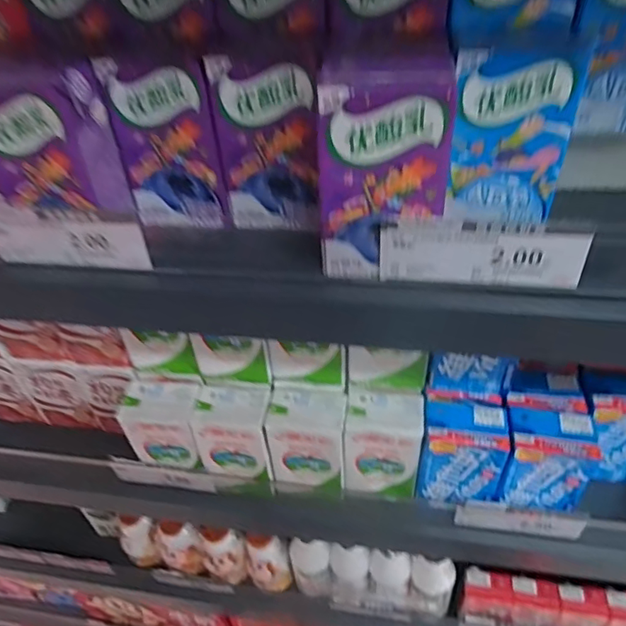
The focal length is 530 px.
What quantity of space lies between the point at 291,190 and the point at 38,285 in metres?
0.177

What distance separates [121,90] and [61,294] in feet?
0.450

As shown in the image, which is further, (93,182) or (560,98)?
(93,182)

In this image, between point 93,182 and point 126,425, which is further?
point 126,425

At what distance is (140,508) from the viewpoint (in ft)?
2.177

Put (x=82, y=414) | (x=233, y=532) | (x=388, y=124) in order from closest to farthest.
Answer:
(x=388, y=124), (x=82, y=414), (x=233, y=532)

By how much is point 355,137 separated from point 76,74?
0.153 m

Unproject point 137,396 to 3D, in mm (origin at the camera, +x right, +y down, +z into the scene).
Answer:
(-157, 75, 476)

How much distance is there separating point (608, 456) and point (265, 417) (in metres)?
0.308

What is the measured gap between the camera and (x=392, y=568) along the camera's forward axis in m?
0.627

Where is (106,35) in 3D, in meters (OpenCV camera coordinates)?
(-0.130, -0.175, 0.338)

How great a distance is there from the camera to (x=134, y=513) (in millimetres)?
672

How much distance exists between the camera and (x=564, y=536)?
1.493ft

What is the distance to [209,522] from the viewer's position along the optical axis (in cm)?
65.3

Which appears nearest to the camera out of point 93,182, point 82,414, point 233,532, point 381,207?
point 381,207

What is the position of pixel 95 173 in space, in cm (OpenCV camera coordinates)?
(-12.4, -8.0, 30.5)

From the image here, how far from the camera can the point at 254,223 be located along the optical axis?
347 millimetres

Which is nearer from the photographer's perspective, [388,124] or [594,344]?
[388,124]

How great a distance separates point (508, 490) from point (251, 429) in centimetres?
22.3

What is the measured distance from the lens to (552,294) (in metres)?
0.288

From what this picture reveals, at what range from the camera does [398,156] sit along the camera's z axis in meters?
0.258

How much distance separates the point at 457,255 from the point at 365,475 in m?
0.264

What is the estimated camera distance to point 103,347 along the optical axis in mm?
486
